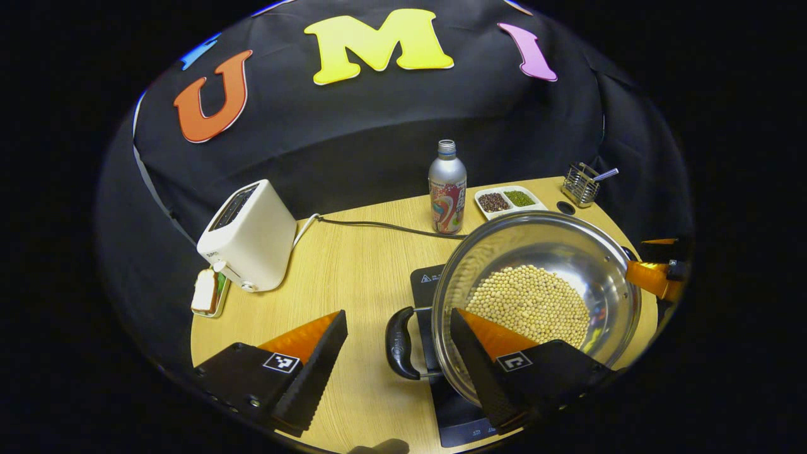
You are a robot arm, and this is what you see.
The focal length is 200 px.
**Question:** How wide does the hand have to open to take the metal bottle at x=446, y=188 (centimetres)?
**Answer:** About 5.2 centimetres

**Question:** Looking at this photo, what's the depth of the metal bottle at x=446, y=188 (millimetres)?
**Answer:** About 262 millimetres

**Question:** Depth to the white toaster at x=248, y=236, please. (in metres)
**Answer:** About 0.241 metres

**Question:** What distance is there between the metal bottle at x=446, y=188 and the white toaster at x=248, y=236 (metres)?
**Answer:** About 0.302 metres

